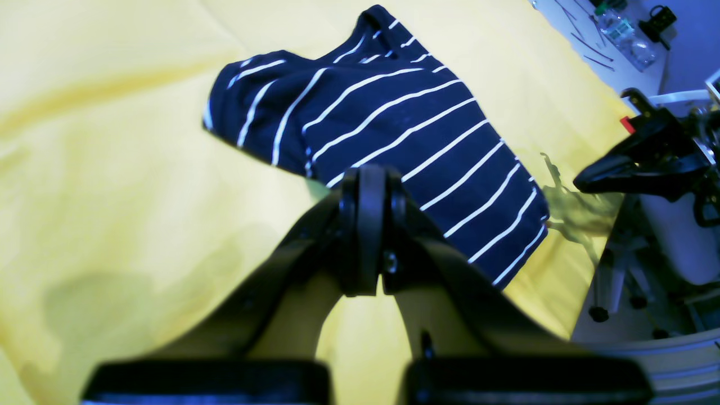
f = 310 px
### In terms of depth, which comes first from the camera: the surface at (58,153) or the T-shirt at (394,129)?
surface at (58,153)

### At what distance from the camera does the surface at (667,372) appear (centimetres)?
25.6

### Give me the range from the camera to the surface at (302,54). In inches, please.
11.7

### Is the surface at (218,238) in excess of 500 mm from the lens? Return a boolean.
False

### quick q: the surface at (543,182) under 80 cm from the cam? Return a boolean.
True

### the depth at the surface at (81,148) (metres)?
0.190

